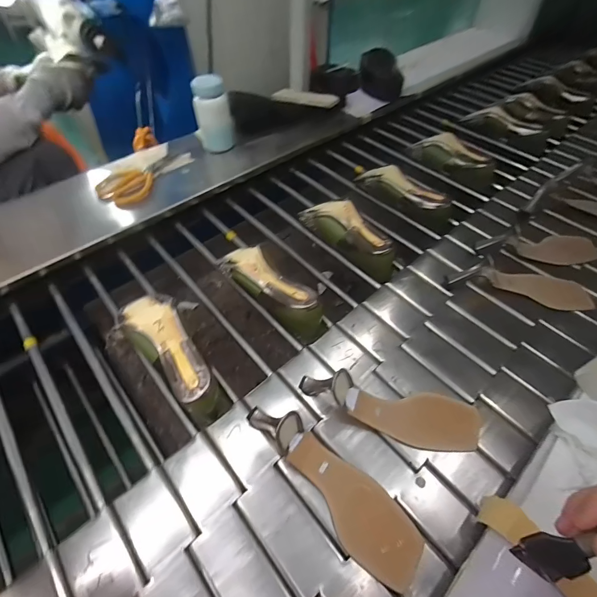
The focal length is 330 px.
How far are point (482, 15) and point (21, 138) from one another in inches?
59.40

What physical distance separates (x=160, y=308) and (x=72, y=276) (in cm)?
32.5

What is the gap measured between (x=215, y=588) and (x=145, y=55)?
42.83 inches

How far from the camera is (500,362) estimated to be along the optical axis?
511 millimetres

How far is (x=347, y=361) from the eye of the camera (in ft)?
1.685

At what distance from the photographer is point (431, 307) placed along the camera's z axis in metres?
0.574

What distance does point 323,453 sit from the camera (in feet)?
1.390

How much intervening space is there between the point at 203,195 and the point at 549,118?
35.38 inches

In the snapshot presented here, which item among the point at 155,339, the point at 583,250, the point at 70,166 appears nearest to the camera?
the point at 155,339

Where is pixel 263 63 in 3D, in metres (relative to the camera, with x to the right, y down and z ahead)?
(-0.097, -0.658, 0.933)

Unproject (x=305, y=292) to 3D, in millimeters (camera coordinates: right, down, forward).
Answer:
(11, -9, 523)

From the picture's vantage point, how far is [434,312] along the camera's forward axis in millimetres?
570

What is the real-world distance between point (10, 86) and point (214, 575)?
112.3 centimetres

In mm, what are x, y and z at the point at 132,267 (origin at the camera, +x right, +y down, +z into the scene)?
(-314, -59, 630)

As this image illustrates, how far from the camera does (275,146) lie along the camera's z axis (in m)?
0.793

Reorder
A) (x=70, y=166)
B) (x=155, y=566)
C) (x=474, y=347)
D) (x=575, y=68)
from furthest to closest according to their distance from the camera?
(x=575, y=68) → (x=70, y=166) → (x=474, y=347) → (x=155, y=566)

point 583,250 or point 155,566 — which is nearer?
point 155,566

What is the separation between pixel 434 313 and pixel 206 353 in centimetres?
46.2

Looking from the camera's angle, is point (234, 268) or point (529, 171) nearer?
point (234, 268)

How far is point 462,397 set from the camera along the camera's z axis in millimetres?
480

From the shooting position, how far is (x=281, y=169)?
2.758 feet

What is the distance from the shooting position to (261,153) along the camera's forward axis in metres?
0.785

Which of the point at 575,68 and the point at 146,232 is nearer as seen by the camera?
the point at 146,232
